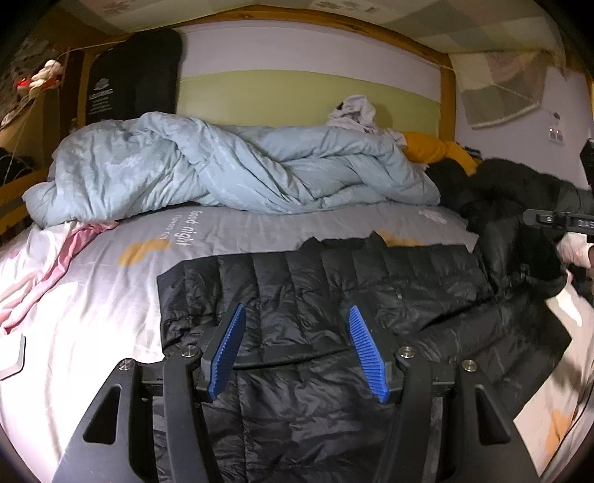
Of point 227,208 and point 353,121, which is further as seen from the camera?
point 353,121

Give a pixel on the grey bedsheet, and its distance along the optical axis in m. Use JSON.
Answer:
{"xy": [230, 233], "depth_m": 0.537}

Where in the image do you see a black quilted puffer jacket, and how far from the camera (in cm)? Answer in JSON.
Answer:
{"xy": [315, 290], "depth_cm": 28.8}

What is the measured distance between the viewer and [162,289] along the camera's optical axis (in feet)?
0.826

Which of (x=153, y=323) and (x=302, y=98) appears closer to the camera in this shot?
(x=153, y=323)

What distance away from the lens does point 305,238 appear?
20.66 inches

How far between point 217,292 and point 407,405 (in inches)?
9.88

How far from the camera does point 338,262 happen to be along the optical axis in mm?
323

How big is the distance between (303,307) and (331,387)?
0.382 ft

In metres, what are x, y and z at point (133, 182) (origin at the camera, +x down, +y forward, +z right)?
(-0.183, 0.495, -0.448)

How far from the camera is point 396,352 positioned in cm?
7.5

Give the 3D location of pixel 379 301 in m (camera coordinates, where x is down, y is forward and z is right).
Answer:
(0.068, 0.274, 0.107)

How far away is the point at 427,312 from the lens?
23.7 centimetres

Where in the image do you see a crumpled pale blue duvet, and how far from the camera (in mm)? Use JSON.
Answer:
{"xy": [222, 171], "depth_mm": 596}

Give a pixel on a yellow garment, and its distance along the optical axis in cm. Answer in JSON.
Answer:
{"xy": [437, 148], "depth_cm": 90.0}

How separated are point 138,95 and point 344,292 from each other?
1.113 meters

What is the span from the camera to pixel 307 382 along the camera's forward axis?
0.525 feet

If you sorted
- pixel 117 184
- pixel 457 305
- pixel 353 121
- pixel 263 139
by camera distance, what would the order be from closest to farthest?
pixel 457 305, pixel 117 184, pixel 263 139, pixel 353 121

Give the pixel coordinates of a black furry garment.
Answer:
(511, 193)

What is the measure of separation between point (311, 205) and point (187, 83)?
829mm

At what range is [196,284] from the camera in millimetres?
257

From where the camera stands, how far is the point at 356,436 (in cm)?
11.6
